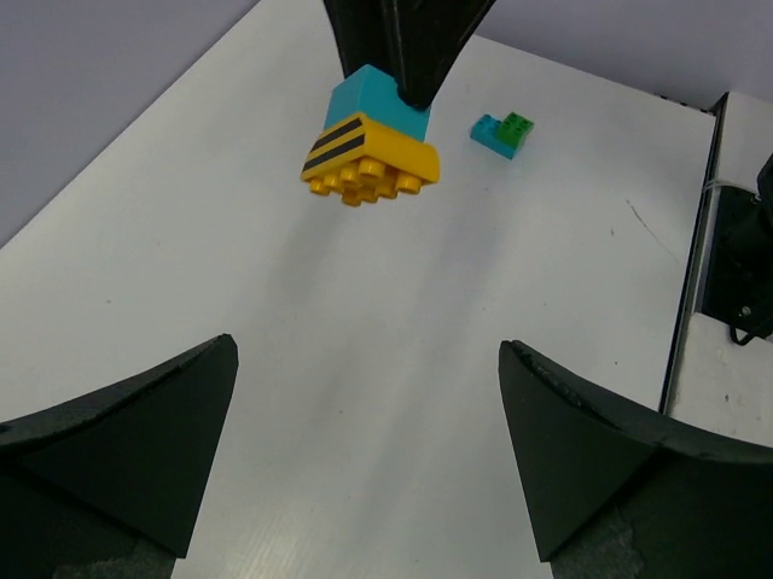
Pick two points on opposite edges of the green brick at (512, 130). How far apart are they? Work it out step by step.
Real size ≈ 3.9 cm
Opposite edges: (505, 142), (522, 117)
Size in pixels = √((522 - 505)² + (142 - 117)²) = 30 px
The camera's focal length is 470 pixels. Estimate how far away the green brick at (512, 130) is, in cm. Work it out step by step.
Depth = focal length × real size / size in pixels = 470 × 3.9 / 30 = 61.1 cm
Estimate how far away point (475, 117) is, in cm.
63.7
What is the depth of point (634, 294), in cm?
52.3
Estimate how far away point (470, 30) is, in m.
0.189
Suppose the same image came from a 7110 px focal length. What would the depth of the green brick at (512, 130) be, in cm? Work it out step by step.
Depth = focal length × real size / size in pixels = 7110 × 3.9 / 30 = 924.3 cm
